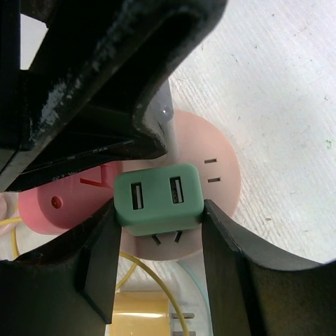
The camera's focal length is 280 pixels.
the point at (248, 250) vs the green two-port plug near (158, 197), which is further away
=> The green two-port plug near (158, 197) lies farther out.
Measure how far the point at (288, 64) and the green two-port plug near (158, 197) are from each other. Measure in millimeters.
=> Around 156 mm.
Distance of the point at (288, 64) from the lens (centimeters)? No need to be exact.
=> That's 21 cm.
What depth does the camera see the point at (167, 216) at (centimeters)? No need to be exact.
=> 12 cm from the camera.
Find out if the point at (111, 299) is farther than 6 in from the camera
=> No.
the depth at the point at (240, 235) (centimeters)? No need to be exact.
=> Its depth is about 9 cm.
